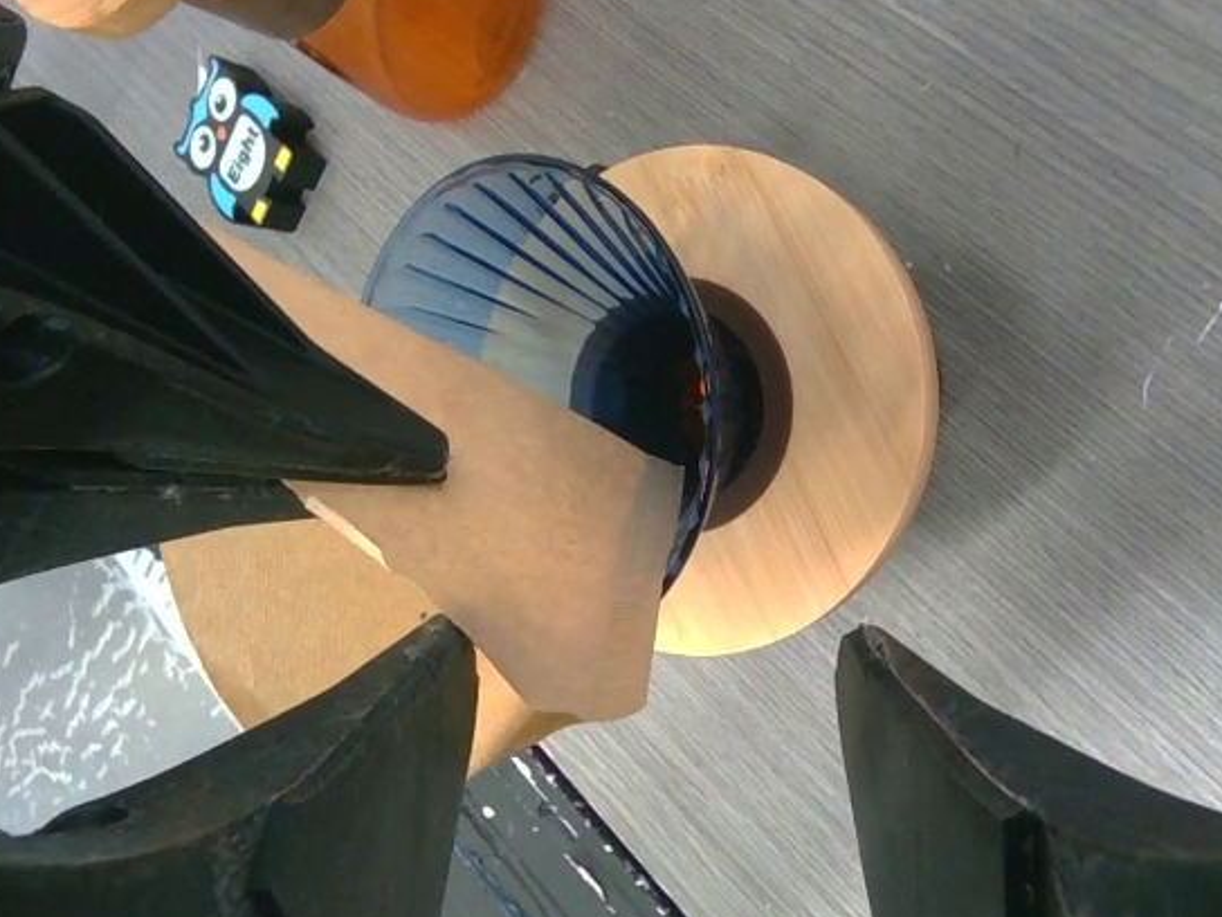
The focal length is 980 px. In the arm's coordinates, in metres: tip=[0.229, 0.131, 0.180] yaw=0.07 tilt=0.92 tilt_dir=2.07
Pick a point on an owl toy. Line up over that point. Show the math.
Owl toy: pixel (245, 149)
Going straight down, the gripper lands at: (825, 587)
Gap right in the picture ~ -0.282 m
Gap up in the picture ~ 0.161 m
Picture right, in the arm's axes = (cos(yaw), sin(yaw)) = (cos(0.07), sin(0.07)) = (0.998, 0.070)
Picture up, in the arm's axes = (-sin(yaw), cos(yaw)) = (-0.070, 0.998)
Move = gap right * picture right + gap up * picture up = -0.282 * (0.998, 0.070) + 0.161 * (-0.070, 0.998) = (-0.293, 0.141) m
Goal = tip + move = (0.229, 0.131) + (-0.293, 0.141) = (-0.064, 0.272) m
Distance to move = sqrt((-0.293)**2 + 0.141**2) = 0.325 m
Lined up before the move (within 0.02 m)? 0.325 >= 0.02, so no
